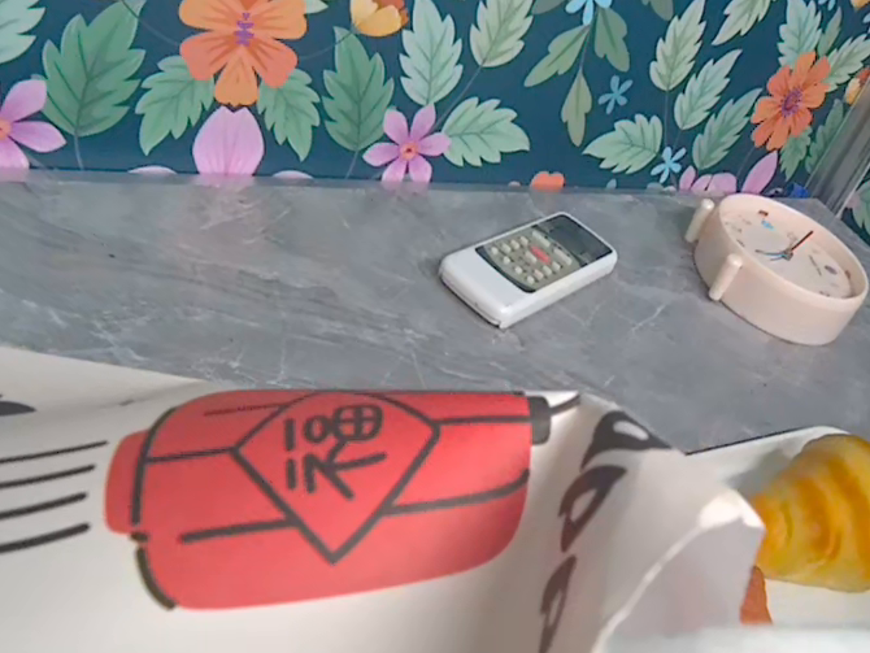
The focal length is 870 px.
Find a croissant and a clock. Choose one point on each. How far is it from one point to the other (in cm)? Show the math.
Croissant: at (843, 510), depth ~ 42.1 cm
Clock: at (782, 273), depth ~ 62.3 cm
Difference in the image plane ~ 13.9 cm
Depth difference = 62.3 - 42.1 = 20.2 cm
Total distance = sqrt(difference in the image plane**2 + depth difference**2) = sqrt(13.9**2 + 20.2**2) = 24.5 cm
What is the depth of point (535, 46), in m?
0.603
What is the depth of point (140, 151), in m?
0.504
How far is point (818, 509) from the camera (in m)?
0.418
